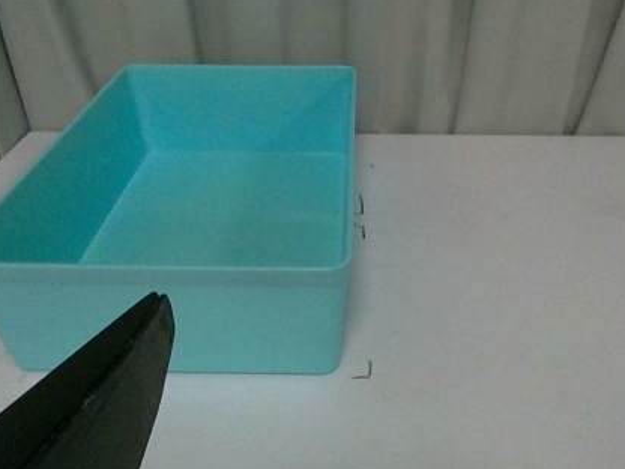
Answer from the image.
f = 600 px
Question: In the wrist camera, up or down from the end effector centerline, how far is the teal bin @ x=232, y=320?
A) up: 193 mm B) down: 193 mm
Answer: B

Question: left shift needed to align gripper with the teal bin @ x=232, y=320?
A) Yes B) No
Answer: A

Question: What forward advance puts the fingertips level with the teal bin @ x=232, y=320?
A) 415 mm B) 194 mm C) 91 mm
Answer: B

